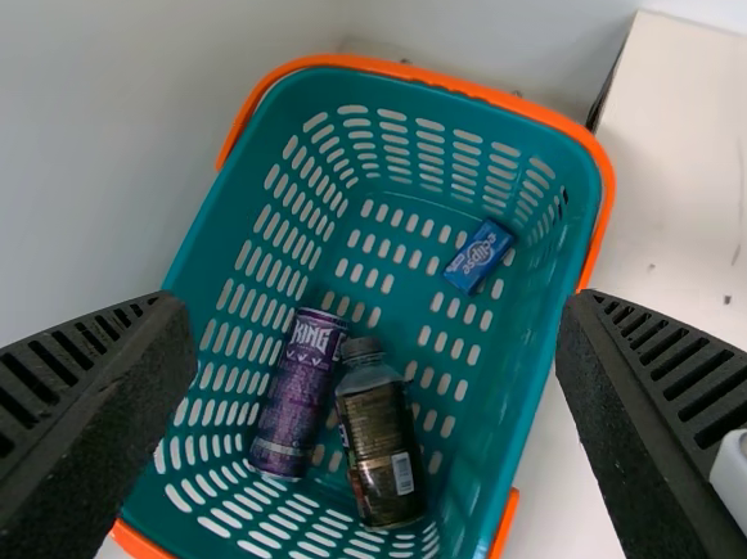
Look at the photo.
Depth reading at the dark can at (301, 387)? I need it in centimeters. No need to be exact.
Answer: 46 centimeters from the camera.
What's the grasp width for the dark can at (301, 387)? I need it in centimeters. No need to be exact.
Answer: 5 centimeters, roughly.
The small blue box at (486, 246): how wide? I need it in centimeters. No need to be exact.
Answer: Close to 4 centimeters.
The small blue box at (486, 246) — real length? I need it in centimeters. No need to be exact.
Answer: Roughly 8 centimeters at its longest.
